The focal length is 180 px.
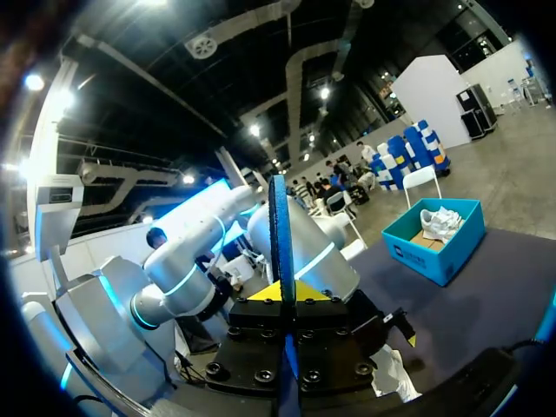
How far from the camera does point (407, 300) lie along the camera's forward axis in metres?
0.466

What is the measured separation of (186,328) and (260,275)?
7.322 ft

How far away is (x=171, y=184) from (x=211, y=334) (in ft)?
15.532

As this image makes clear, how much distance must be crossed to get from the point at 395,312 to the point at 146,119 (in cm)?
487.9

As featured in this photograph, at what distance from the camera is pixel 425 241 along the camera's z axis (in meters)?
0.649

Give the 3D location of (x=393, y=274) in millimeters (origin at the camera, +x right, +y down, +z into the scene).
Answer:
(422, 249, 628)

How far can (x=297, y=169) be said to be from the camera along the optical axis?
6.484 metres

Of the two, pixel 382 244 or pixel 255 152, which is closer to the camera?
pixel 382 244

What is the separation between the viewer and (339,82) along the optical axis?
5261 mm

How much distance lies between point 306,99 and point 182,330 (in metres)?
7.190

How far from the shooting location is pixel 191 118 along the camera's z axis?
379.6 centimetres

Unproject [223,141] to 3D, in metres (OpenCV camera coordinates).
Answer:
(-2.196, -2.399, 5.438)

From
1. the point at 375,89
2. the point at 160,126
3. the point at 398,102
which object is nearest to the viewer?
the point at 160,126

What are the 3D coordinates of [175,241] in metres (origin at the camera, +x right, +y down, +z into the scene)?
(-0.282, 0.068, 0.386)

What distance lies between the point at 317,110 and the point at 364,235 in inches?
219.94

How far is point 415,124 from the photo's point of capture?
2688 mm

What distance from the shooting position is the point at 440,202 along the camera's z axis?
0.598 m

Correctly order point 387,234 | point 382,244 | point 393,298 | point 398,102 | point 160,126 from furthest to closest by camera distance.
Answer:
point 398,102, point 160,126, point 382,244, point 387,234, point 393,298

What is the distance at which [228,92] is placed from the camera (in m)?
3.773

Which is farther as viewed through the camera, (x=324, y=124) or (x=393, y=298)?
(x=324, y=124)

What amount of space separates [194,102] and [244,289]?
4.621m

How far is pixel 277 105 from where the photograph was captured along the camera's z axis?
206.40 inches
